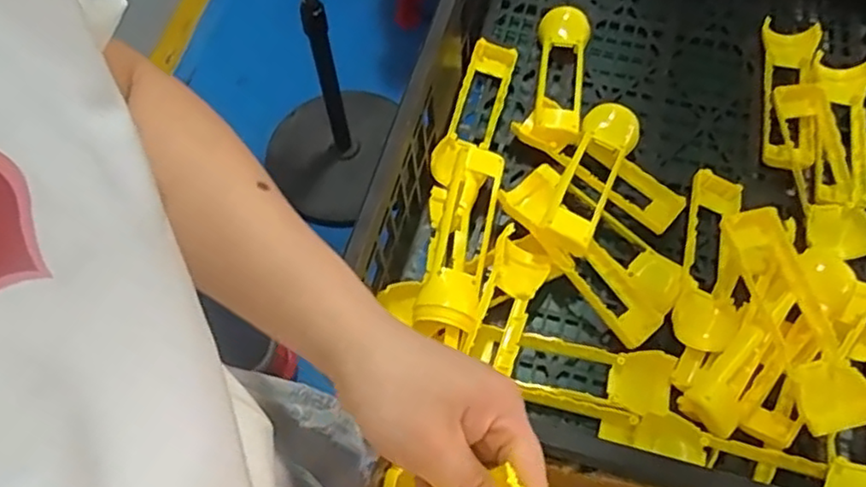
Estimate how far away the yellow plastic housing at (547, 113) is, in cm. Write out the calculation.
Edges: (576, 7), (540, 149)
Real size ≈ 14.2 cm
Apparent size = √((576 - 540)² + (149 - 7)²) = 146 px
Focal length ≈ 650 px
Distance from the camera = focal length × real size / apparent size = 650 × 14.2 / 146 = 63.2 cm
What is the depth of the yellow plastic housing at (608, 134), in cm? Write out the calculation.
Edges: (626, 107), (561, 247)
Real size ≈ 13.4 cm
Apparent size = √((626 - 561)² + (247 - 107)²) = 154 px
Distance from the camera = focal length × real size / apparent size = 650 × 13.4 / 154 = 56.6 cm
